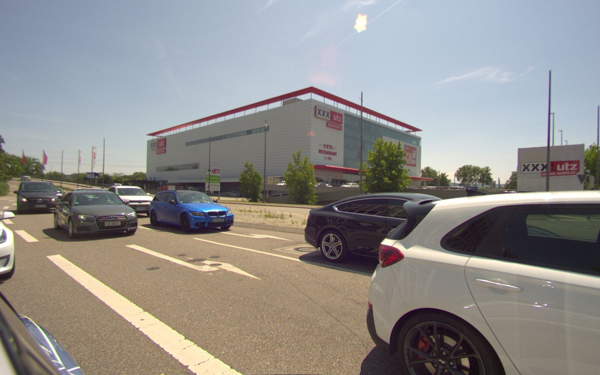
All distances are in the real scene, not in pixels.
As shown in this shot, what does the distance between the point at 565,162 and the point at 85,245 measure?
36.6 metres

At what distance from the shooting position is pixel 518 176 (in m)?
31.1

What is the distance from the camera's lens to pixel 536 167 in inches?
1184

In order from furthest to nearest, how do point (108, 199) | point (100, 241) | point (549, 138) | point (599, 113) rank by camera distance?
point (599, 113), point (549, 138), point (108, 199), point (100, 241)

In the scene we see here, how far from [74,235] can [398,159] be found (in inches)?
1216

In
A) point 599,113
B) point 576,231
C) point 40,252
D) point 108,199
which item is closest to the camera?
point 576,231

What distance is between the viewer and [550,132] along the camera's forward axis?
82.2 feet

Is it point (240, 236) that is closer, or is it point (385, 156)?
point (240, 236)

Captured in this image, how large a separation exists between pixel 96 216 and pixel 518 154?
36.0m

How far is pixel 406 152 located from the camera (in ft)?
111

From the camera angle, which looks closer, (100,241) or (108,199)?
(100,241)

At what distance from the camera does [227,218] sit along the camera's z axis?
451 inches

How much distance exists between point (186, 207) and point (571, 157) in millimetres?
33758

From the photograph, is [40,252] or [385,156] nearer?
[40,252]

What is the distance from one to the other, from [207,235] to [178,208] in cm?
181

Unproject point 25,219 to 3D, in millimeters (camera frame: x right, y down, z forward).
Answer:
(-13127, 1575, 15146)

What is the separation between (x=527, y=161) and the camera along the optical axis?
30671 mm

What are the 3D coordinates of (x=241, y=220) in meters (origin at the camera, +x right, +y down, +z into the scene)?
(-2.40, 1.45, 13.77)

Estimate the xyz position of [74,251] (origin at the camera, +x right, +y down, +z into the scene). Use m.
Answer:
(-5.19, 1.48, 7.35)

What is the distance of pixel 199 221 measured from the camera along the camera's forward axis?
416 inches

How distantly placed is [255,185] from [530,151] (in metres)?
36.9

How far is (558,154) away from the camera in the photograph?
2894cm

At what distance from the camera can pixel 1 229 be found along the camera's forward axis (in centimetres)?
518
